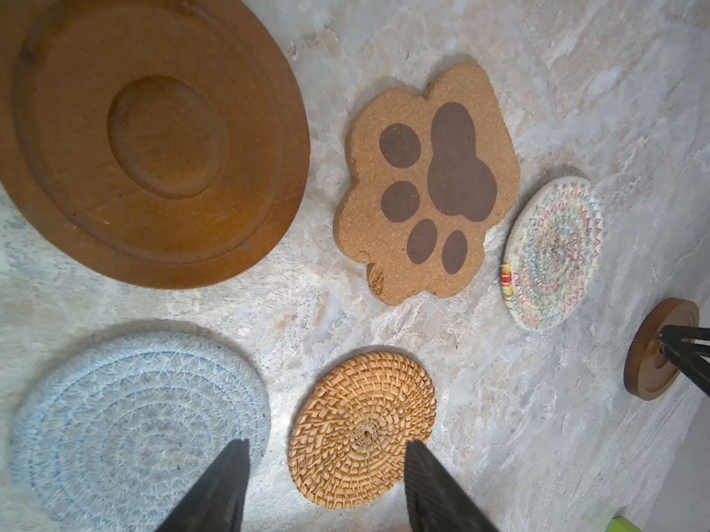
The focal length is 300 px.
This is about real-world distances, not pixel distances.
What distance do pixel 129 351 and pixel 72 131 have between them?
0.08 metres

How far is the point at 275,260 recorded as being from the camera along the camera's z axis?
147 millimetres

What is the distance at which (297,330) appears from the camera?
0.528ft

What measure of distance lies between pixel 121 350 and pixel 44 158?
2.85 inches

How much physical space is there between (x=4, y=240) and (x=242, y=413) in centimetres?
11.8

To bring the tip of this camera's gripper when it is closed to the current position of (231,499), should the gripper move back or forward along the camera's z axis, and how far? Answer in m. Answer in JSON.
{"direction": "back", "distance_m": 0.021}

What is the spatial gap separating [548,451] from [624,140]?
0.896 ft

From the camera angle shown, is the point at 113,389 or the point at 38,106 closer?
the point at 38,106

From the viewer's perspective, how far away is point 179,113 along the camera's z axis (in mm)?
112

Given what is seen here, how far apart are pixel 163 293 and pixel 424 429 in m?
0.19

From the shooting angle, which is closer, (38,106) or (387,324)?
(38,106)

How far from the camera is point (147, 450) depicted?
130 millimetres

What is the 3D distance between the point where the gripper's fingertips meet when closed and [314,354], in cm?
8.0

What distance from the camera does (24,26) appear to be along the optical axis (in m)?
0.09

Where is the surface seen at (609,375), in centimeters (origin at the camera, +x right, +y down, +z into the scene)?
(26.6, 10.9, 33.6)

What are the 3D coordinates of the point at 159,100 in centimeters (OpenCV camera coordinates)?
(-7.3, -5.7, 10.9)

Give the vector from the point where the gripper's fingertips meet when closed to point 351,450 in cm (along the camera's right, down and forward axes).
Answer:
(0.6, 5.6, 9.8)

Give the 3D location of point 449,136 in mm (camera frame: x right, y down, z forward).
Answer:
(51, -66, 174)

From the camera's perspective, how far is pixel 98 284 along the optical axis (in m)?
0.12

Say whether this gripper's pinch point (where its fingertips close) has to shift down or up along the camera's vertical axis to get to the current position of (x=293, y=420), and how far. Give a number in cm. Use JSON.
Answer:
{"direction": "down", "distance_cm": 3.0}

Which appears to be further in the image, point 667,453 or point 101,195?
point 667,453

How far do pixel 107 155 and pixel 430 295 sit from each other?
179 mm

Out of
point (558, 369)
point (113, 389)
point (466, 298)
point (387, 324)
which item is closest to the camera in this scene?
point (113, 389)

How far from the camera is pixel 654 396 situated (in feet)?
1.22

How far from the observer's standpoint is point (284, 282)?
15.2 cm

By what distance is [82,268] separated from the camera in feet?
0.36

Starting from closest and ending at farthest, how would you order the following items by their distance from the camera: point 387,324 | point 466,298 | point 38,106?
point 38,106 < point 387,324 < point 466,298
